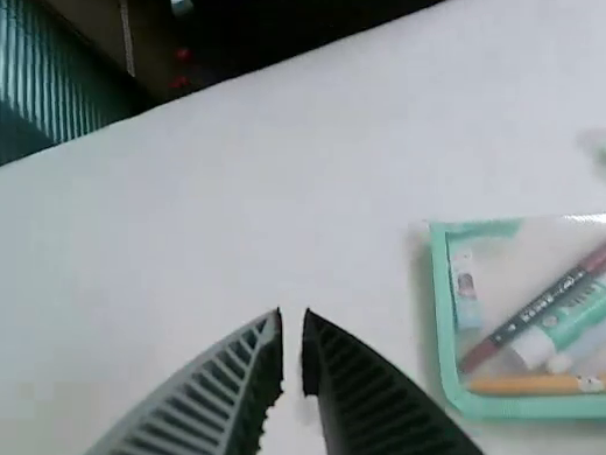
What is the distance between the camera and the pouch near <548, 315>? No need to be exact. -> 329 mm
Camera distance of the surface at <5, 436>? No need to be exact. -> 375 mm
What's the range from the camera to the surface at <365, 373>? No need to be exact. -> 112 mm
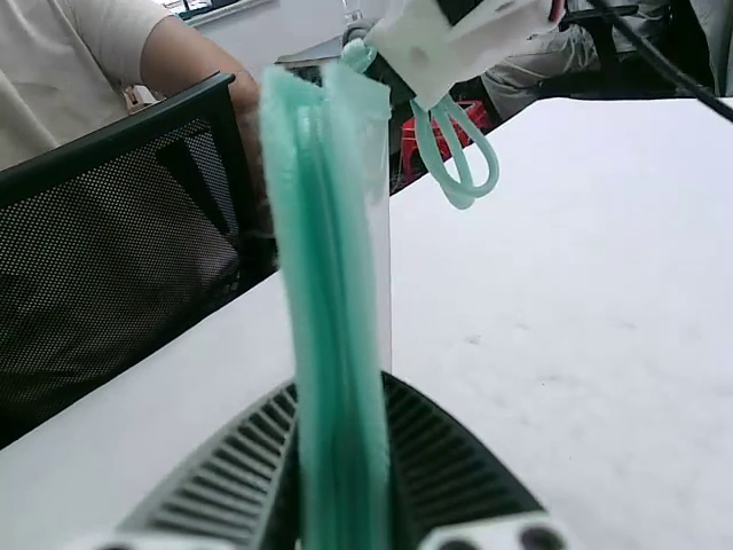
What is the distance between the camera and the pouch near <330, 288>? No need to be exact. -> 102 mm
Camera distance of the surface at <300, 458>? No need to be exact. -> 102 mm
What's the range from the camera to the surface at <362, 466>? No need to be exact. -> 102 mm
